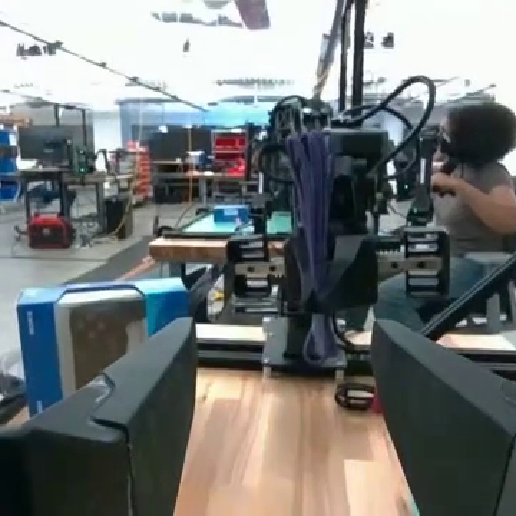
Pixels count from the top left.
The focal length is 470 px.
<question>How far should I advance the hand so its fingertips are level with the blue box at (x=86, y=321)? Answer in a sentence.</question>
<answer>The fingertips would draw even with the blue box at (x=86, y=321) after a forward move of 35.8 centimetres.</answer>
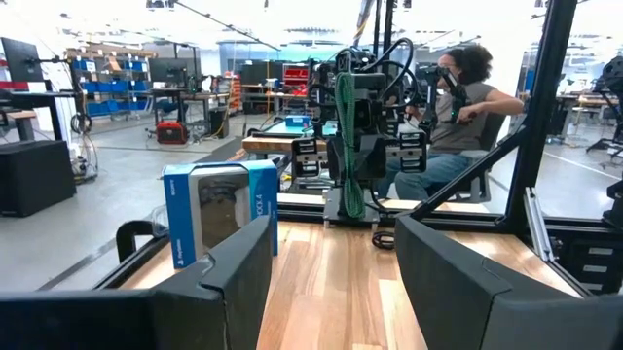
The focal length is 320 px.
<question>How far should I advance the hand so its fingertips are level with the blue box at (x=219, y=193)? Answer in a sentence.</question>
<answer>The fingertips would draw even with the blue box at (x=219, y=193) after a forward move of 38.8 centimetres.</answer>
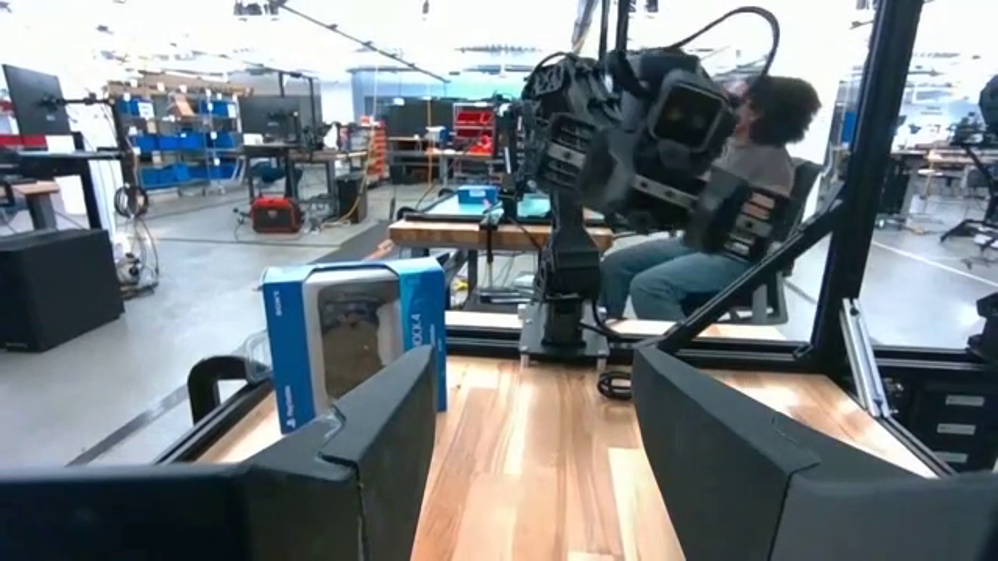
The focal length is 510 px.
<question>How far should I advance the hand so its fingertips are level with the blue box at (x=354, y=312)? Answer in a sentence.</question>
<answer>The fingertips would draw even with the blue box at (x=354, y=312) after a forward move of 38.8 centimetres.</answer>
